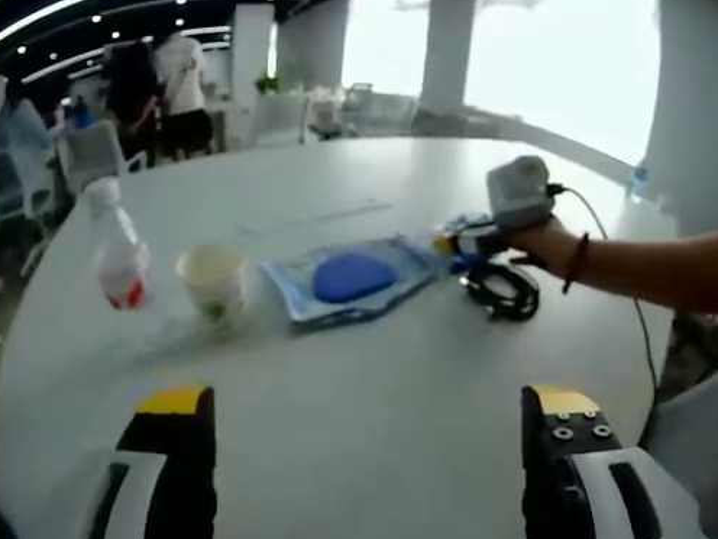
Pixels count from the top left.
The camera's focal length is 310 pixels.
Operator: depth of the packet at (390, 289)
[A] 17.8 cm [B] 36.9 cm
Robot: [B]
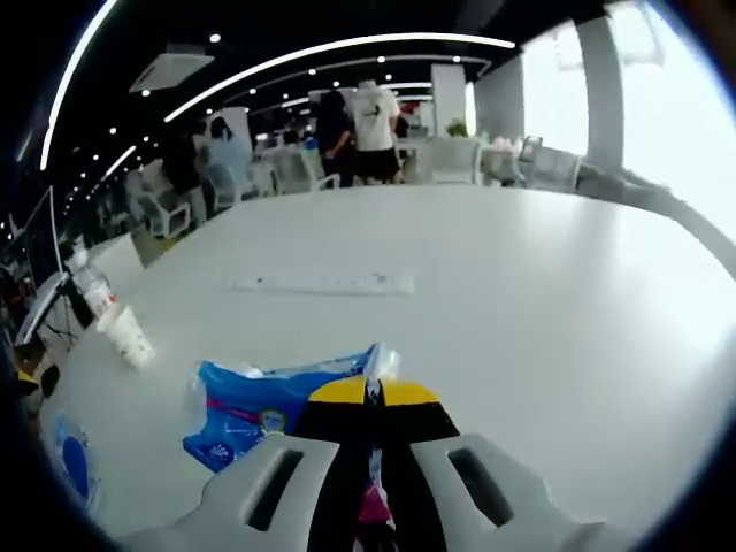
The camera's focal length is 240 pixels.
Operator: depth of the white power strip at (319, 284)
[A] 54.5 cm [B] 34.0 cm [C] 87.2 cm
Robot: [B]
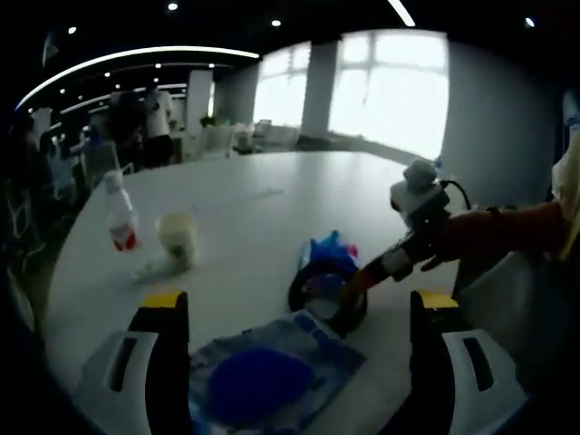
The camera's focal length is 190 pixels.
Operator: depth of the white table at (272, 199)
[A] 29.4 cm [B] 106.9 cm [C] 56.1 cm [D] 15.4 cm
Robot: [C]
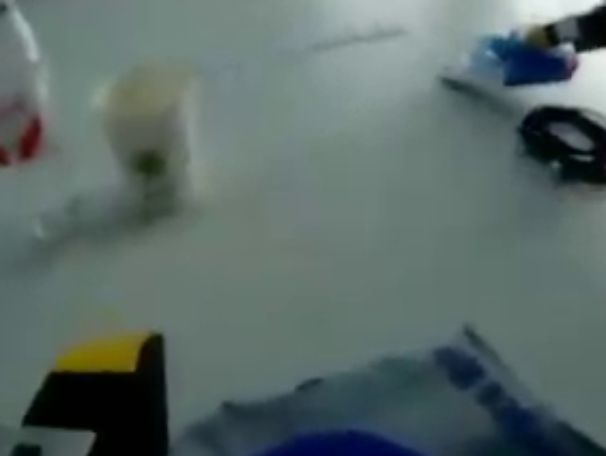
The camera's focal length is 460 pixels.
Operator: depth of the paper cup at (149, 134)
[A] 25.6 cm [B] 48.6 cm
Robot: [A]
